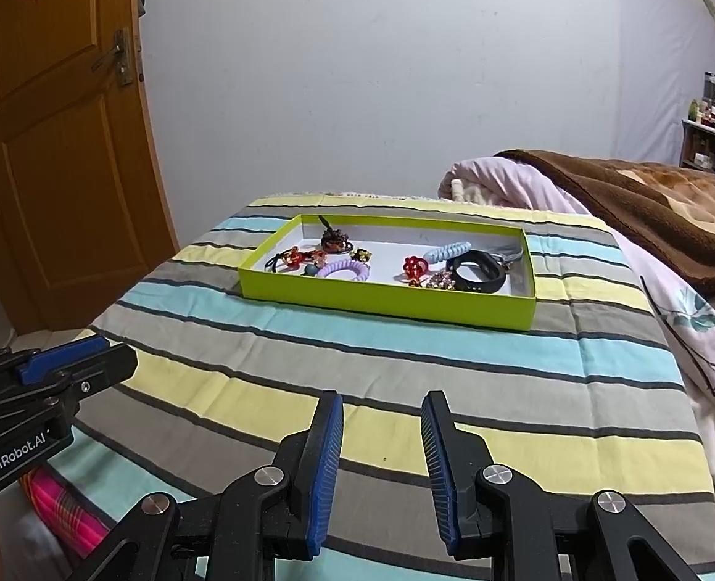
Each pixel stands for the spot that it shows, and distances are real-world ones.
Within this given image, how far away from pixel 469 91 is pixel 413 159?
0.379 metres

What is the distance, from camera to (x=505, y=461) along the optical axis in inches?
7.87

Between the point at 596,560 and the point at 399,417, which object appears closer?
the point at 596,560

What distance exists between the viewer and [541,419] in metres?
0.221

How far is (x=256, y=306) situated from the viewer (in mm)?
365

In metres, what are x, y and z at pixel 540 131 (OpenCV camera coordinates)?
(0.814, -0.729, 1.466)

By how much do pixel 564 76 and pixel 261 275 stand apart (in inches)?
67.09

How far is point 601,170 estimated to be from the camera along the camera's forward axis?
0.689m

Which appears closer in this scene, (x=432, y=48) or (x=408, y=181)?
(x=432, y=48)

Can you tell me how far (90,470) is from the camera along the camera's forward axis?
0.650ft

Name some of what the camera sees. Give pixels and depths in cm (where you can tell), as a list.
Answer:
- red ornament (414, 266): 37.2 cm
- black wristband (478, 275): 37.8 cm
- wooden door (61, 141)
- lime-green shallow box (382, 311): 33.3 cm
- purple coil hair tie (343, 264)
- light blue coil tie (447, 250)

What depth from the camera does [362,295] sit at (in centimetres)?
33.0

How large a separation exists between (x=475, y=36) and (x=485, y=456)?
160.9 cm

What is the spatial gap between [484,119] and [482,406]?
1483mm

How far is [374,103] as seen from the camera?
52.36 inches

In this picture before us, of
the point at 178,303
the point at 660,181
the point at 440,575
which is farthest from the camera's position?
the point at 660,181

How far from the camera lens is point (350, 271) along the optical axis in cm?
40.2

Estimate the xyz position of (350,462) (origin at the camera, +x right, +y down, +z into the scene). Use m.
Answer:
(-0.005, 0.103, 0.212)
